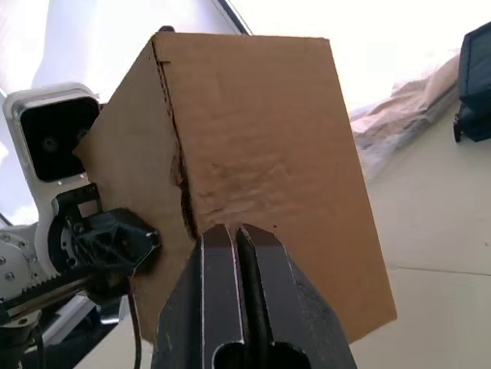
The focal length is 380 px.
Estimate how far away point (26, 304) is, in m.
0.180
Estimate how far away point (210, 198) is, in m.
0.107
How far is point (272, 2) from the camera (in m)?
0.897
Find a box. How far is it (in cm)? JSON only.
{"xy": [221, 129], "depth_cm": 11.0}
